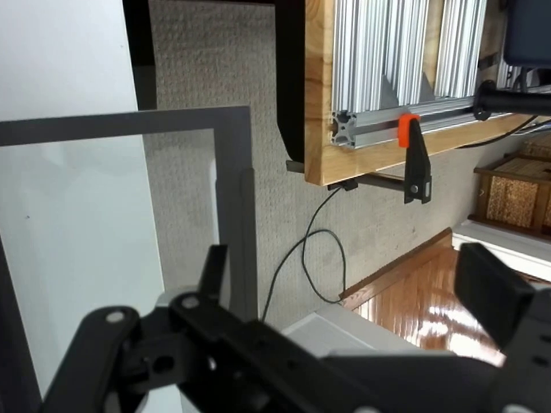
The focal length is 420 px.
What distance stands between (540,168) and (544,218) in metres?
0.29

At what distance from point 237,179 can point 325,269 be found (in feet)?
4.92

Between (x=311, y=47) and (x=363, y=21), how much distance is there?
57 mm

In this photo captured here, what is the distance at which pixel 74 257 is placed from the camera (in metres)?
0.24

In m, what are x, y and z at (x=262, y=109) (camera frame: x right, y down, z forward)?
(-0.042, -0.300, 1.308)

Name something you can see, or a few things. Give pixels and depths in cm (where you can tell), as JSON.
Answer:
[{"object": "clear window", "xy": [77, 241]}, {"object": "floor", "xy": [202, 74], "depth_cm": 114.4}, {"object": "thin cord", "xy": [342, 257]}, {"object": "wooden stand", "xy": [321, 164], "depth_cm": 48.5}]

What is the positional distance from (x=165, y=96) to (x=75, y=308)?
3.043 ft

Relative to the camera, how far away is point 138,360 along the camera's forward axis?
10.4cm

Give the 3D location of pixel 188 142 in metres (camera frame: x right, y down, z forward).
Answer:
(-0.053, -0.039, 0.255)

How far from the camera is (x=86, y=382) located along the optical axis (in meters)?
0.08

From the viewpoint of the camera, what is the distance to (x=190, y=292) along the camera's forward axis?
11.6 centimetres

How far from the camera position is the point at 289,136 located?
525 mm

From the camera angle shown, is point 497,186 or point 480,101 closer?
point 480,101

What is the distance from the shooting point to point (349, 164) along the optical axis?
1.685 feet

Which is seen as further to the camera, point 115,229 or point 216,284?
point 115,229

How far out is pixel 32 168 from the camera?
0.22 metres

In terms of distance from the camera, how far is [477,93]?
596mm

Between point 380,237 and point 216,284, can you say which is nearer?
point 216,284
